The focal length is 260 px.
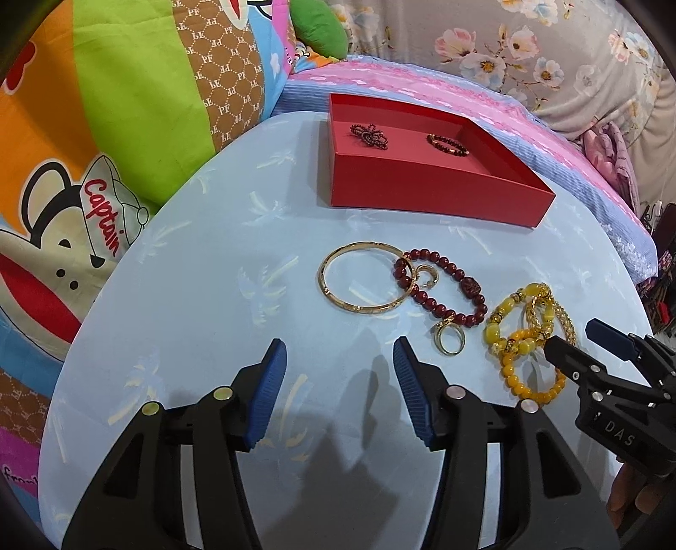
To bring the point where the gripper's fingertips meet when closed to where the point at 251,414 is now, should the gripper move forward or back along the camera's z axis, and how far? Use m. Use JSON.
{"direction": "back", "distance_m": 0.062}

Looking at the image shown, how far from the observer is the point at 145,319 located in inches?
5.14

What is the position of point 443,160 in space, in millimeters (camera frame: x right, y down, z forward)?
(142, -153, 305)

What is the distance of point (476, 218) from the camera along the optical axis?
0.734 feet

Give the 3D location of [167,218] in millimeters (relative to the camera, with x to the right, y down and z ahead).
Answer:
(-147, -48, 187)

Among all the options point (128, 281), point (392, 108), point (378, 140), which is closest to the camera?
point (128, 281)

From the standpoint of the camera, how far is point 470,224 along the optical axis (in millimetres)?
219

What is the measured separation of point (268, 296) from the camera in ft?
0.504

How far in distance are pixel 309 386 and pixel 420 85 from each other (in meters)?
0.769

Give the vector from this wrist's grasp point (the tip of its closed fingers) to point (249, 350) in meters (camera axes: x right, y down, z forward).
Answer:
(-0.048, 0.006, 0.001)

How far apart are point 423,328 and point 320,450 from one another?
0.092m

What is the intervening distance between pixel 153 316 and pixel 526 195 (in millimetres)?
327

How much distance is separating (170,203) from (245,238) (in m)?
0.100

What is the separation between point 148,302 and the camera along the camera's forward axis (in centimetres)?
13.8

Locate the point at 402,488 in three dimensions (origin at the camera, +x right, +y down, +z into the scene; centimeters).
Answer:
(3.1, 10.4, 9.2)

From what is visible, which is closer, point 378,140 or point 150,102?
point 150,102

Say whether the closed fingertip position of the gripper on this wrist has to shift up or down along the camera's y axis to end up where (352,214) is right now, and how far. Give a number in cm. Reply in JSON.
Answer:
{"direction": "up", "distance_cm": 8.4}

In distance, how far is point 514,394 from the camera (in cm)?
12.3

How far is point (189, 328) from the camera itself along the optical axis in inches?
5.24

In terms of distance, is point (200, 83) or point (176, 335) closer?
point (176, 335)

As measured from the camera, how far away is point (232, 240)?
179 mm

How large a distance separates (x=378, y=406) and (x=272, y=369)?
6.0 cm

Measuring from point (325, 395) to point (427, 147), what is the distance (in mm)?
348

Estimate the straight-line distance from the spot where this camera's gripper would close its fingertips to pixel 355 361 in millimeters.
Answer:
15

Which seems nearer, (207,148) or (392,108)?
(207,148)

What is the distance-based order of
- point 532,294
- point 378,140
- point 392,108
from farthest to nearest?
1. point 392,108
2. point 378,140
3. point 532,294

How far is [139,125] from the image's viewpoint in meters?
0.157
